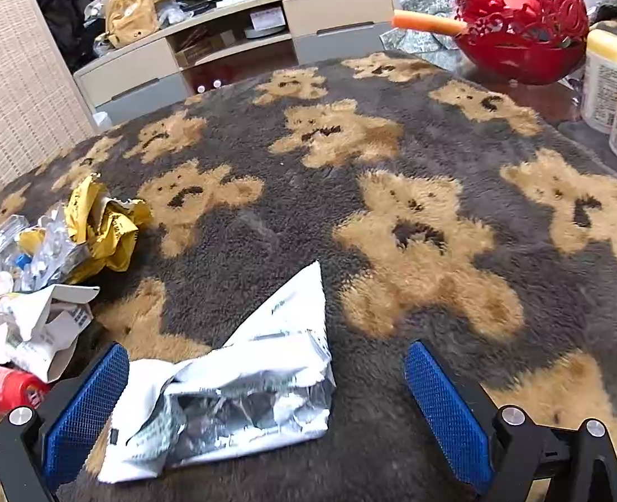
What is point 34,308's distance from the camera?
12.3 centimetres

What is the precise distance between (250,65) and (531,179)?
149.6 cm

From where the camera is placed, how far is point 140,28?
1.132 meters

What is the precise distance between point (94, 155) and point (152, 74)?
1.131m

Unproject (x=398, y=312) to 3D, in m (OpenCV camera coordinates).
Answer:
(0.043, 0.029, 0.159)

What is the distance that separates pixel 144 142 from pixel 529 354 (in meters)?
0.431

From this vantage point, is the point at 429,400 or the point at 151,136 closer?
the point at 429,400

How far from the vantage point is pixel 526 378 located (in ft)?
0.397

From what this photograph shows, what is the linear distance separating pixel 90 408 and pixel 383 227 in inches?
6.77

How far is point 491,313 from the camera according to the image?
5.79 inches

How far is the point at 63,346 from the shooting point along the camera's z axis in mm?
146

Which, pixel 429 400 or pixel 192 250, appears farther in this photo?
pixel 192 250

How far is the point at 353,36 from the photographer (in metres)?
1.258

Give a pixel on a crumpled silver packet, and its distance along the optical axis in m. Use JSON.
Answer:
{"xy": [243, 391], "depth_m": 0.113}

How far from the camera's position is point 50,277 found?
6.55 inches

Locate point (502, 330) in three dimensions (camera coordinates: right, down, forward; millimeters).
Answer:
(92, 36, 140)

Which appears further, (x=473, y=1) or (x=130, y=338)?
(x=473, y=1)

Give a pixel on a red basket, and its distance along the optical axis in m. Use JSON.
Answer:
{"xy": [519, 24], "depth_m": 0.260}

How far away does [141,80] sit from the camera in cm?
126.8
